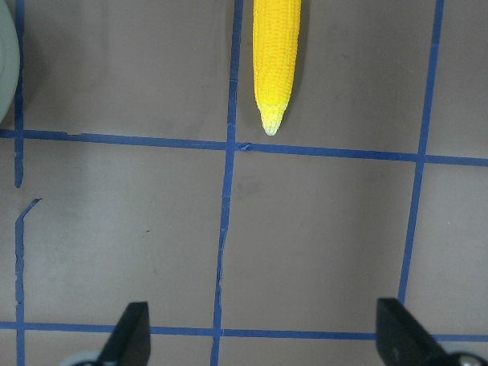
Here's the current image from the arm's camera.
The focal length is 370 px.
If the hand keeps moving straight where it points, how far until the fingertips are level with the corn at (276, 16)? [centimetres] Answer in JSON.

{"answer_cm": 24.1}

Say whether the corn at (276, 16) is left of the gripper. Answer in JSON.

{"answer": false}

